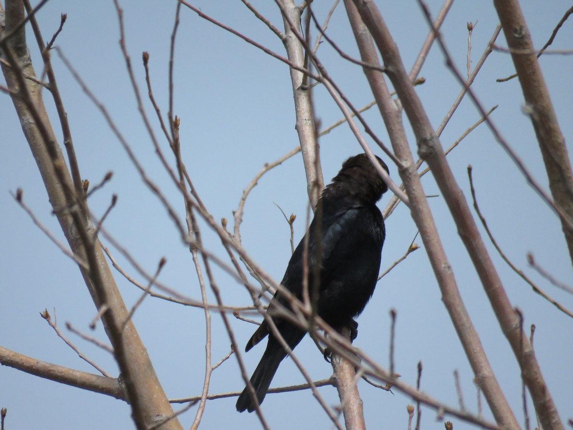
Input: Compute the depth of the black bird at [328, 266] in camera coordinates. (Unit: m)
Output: 0.538 m
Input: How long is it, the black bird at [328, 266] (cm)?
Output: 18.0 cm
